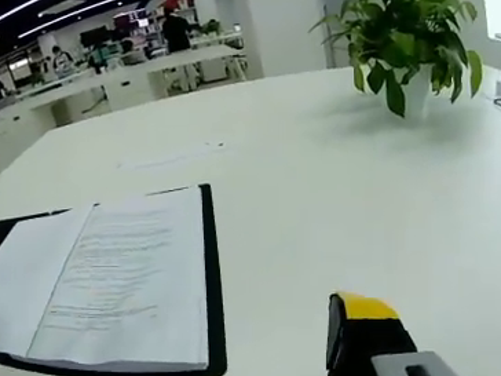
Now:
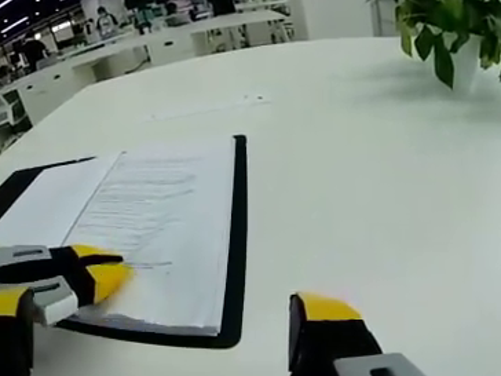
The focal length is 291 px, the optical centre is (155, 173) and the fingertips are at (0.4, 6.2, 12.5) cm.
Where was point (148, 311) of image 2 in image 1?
[138, 353]
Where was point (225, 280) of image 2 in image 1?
[206, 319]
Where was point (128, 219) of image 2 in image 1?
[110, 271]
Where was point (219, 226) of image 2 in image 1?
[195, 272]
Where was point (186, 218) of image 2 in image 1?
[164, 267]
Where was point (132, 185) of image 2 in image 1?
[110, 238]
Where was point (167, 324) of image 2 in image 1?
[160, 361]
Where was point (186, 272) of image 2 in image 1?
[171, 315]
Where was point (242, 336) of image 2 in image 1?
[228, 367]
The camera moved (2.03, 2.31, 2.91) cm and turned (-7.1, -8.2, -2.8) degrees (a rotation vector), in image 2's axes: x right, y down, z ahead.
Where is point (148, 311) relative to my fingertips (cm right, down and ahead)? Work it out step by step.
Same point in image 1: (138, 353)
Lens distortion: too large to triangulate
Depth by eye ~ 20.6 cm
Right of the camera ~ -0.5 cm
Down from the camera ~ 10.6 cm
From the fingertips = (right, down, depth) - fingertips = (-0.5, 10.6, 20.6) - (0.4, 6.2, 12.5) = (-0.9, 4.4, 8.1) cm
Is that point where the fingertips would close? no
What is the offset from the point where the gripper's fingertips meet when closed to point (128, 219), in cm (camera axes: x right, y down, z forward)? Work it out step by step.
Same point in image 1: (110, 271)
Lens distortion: too large to triangulate
Depth by eye ~ 31.8 cm
Right of the camera ~ -3.0 cm
Down from the camera ~ 5.2 cm
From the fingertips = (right, down, depth) - fingertips = (-3.0, 5.2, 31.8) - (0.4, 6.2, 12.5) = (-3.4, -1.0, 19.3) cm
Is that point where the fingertips would close? no
